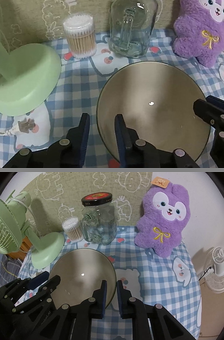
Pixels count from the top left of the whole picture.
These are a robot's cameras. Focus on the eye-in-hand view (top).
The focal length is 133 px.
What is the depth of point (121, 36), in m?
0.203
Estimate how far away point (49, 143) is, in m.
0.166
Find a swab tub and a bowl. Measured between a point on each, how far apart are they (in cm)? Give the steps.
Swab tub: at (80, 36), depth ~ 20.8 cm
Bowl: at (152, 104), depth ~ 15.6 cm
Gap across the image ~ 14.4 cm
Depth gap = 20.8 - 15.6 = 5.2 cm
Distance = sqrt(gap across the image**2 + depth gap**2) = sqrt(14.4**2 + 5.2**2) = 15.3 cm
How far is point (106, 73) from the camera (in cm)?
23.0
